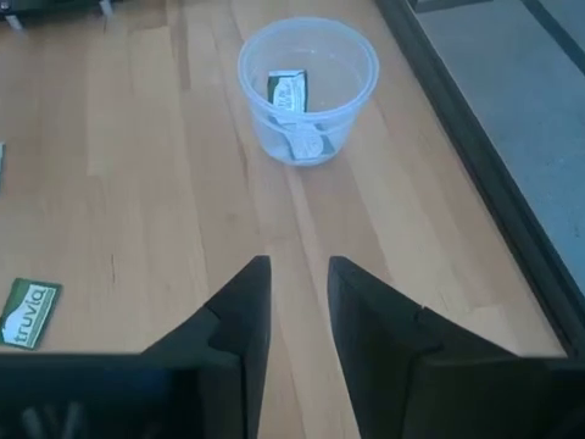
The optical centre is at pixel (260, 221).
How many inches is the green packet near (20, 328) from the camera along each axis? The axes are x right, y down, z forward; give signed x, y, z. (-7.1, 3.3, 11.7)
